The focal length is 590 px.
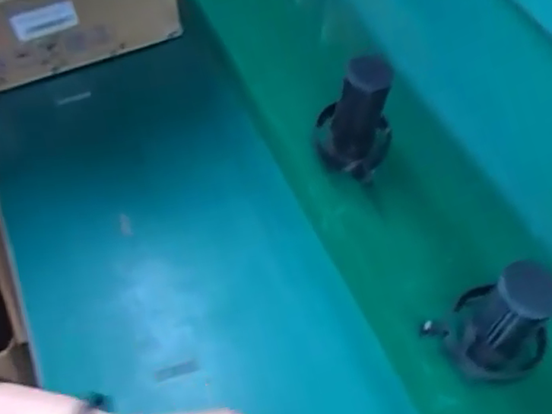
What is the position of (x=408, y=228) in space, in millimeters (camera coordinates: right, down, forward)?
(181, 30, 801)

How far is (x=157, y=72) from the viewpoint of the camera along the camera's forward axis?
93.4 centimetres

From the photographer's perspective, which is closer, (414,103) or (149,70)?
(414,103)

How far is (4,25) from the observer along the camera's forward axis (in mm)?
768

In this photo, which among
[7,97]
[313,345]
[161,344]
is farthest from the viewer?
[7,97]

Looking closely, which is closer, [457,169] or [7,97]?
[457,169]

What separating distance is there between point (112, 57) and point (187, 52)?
0.122 metres

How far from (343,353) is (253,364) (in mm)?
113

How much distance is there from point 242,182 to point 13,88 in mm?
361

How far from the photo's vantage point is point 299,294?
0.787 metres

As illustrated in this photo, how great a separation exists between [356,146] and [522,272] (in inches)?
10.92

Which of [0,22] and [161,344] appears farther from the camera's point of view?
[0,22]

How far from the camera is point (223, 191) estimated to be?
91.3cm

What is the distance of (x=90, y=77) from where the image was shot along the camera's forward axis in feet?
2.922

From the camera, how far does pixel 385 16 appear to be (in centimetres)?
190.1

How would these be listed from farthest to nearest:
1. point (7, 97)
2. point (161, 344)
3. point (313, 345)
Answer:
point (7, 97)
point (313, 345)
point (161, 344)

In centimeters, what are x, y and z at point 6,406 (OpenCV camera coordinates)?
(-15.6, 11.5, 33.9)

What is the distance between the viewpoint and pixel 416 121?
75.4cm

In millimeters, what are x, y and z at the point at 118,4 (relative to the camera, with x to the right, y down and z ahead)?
(-216, -276, 804)

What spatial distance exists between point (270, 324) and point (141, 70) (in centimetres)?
44.5

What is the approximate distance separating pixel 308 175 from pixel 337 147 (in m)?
0.112

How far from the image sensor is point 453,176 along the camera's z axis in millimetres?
774

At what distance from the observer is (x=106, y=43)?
849 millimetres
